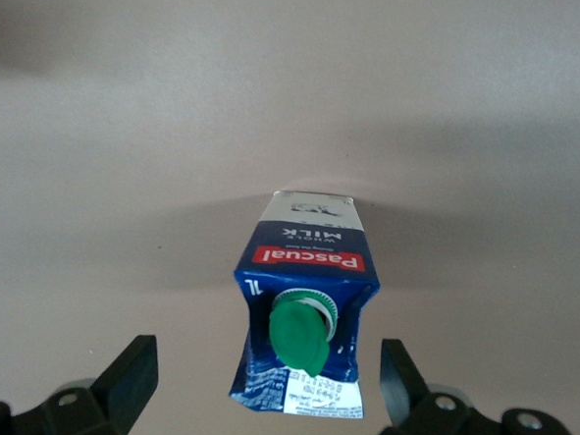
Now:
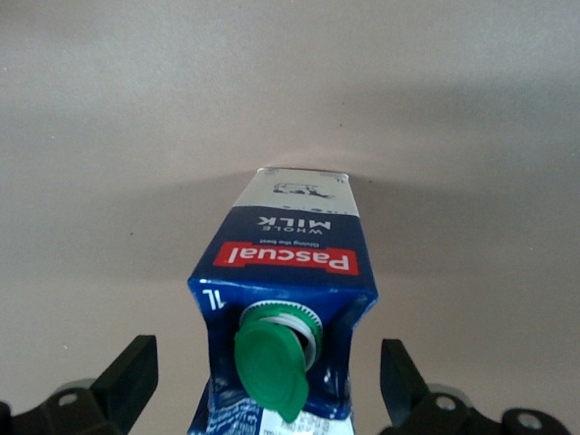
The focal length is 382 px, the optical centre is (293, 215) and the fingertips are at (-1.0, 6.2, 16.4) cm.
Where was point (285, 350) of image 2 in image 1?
[311, 322]
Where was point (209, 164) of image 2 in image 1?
[232, 187]
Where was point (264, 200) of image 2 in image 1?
[285, 216]
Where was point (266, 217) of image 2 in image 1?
[288, 229]
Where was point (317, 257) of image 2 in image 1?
[332, 258]
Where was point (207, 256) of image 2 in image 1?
[246, 256]
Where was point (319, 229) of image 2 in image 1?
[332, 238]
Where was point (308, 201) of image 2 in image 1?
[321, 218]
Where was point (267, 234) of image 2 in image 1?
[291, 241]
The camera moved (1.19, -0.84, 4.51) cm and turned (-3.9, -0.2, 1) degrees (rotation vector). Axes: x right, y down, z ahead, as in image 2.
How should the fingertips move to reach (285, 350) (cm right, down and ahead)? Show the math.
In image 1: (311, 322)
Lens distortion: small
With the camera's turn undone = (311, 322) rotated by (3.9, 0.2, -1) degrees = (314, 294)
Parallax in y = 294 - 350 = -56 px
Pixels from centre = 294 - 215 = 79 px
Depth = (focal length * move down - pixels from centre * move ahead) / parallax = (382 * (-0.84) - 79 * 4.51) / (-56) = (-320.88 - 356.29) / (-56) = -677.17 / (-56) = 12.1 cm
Right of the camera = (x - centre x) * depth / focal length = (285 - 293) * 12.1 / 382 = -0.3 cm
Down from the camera = (y - centre y) * depth / focal length = (350 - 215) * 12.1 / 382 = 4.3 cm
Offset = (right, down, depth) - fingertips = (-0.3, 4.3, 12.1) - (-1.0, 6.2, 16.4) = (0.7, -1.9, -4.3) cm
Is that point where the fingertips would close? no
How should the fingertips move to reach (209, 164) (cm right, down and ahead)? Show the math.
In image 1: (232, 187)
Lens distortion: small
With the camera's turn undone = (232, 187) rotated by (3.9, 0.2, -1) degrees = (232, 162)
Parallax in x = 232 - 209 = 23 px
Pixels from centre = 232 - 293 = -61 px
Depth = (focal length * move right - pixels from centre * move ahead) / parallax = (382 * 1.19 - (-61) * 4.51) / 23 = (454.58 - (-275.11)) / 23 = 729.69 / 23 = 31.7 cm
Right of the camera = (x - centre x) * depth / focal length = (209 - 293) * 31.7 / 382 = -7.0 cm
Down from the camera = (y - centre y) * depth / focal length = (164 - 215) * 31.7 / 382 = -4.2 cm
Offset = (right, down, depth) - fingertips = (-7.0, -4.2, 31.7) - (-1.0, 6.2, 16.4) = (-6.0, -10.4, 15.3) cm
Is that point where the fingertips would close? no
